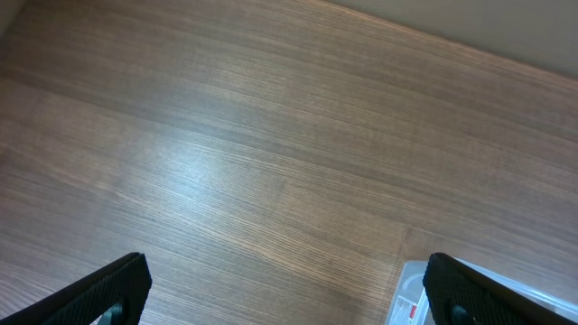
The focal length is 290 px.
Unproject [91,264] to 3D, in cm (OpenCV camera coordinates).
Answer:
(-24.5, 12.5, 36.0)

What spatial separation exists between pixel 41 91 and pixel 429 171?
0.552 meters

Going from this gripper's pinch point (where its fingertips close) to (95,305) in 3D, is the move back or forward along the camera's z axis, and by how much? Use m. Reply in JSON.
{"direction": "back", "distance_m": 0.025}

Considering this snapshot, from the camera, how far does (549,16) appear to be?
0.357 metres

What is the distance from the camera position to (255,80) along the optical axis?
0.416 meters

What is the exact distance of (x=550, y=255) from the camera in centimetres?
35.5

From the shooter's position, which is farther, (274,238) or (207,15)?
(207,15)

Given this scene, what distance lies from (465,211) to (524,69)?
230 mm

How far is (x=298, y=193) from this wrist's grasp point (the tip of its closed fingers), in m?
0.282

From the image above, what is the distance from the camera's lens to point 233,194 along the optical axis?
1.240ft

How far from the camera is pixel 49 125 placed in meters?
0.404

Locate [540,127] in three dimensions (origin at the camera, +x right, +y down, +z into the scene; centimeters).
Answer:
(34.1, -4.8, 39.3)

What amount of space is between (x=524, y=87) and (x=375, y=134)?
22.6cm

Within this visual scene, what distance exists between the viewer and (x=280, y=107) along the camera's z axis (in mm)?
405

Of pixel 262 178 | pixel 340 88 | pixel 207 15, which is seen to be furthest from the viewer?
pixel 207 15

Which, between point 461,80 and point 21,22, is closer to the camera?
point 461,80

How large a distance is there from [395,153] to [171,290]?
330mm

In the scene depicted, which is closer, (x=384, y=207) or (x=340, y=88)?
(x=384, y=207)

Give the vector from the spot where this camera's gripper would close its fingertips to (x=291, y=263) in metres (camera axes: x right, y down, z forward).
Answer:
(0.004, 0.088, 0.262)

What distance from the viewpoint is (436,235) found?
1.190ft

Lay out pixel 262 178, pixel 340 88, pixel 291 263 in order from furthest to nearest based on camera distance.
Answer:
pixel 340 88, pixel 262 178, pixel 291 263

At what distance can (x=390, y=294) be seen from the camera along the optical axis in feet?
1.138

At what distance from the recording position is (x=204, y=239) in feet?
1.198

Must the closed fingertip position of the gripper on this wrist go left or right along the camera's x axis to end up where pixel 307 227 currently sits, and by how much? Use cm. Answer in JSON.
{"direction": "right", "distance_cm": 2.4}

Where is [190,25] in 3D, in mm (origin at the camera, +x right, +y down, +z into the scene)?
(-149, -207, 439)

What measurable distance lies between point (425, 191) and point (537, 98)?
0.213 meters

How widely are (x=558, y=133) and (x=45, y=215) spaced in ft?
2.253
